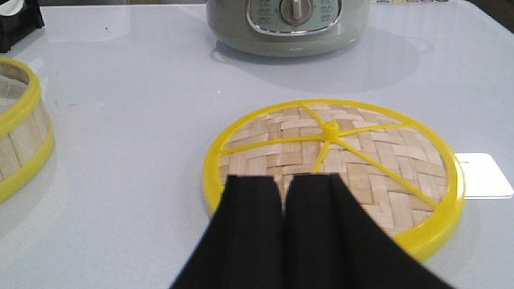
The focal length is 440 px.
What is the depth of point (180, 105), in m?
0.509
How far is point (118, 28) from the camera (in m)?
0.741
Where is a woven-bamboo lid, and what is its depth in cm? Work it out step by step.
Position in the image: (396, 166)
Opposite edges: (216, 139), (463, 197)
Span in pixels = √((463 - 216)² + (197 - 139)²) = 254 px
True span ≈ 21.3 cm
Depth = focal length × true span / span in pixels = 440 × 21.3 / 254 = 36.9 cm
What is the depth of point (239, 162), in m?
0.373
